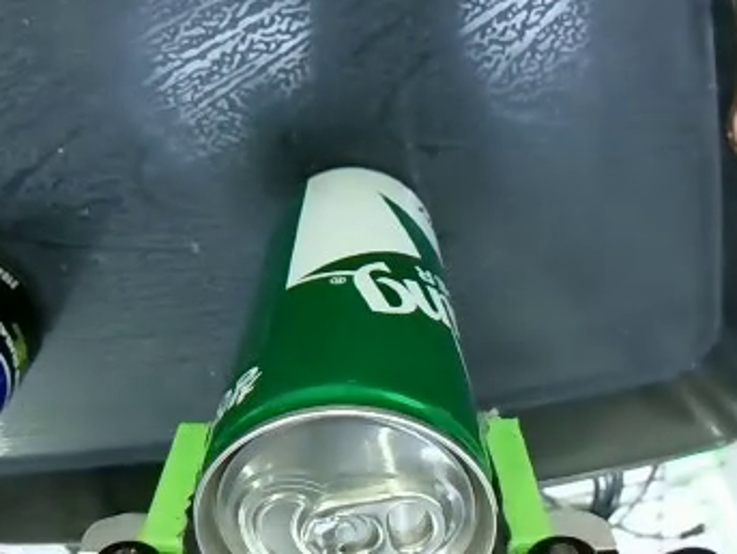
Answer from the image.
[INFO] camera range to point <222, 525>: 118 millimeters.
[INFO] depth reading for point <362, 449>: 118 millimeters.
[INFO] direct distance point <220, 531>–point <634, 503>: 752 millimeters.
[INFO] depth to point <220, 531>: 118 millimeters.
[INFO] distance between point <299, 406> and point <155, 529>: 29 millimeters.
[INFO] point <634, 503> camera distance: 776 millimeters.
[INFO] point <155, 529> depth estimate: 113 millimeters.
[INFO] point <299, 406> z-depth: 117 millimeters.
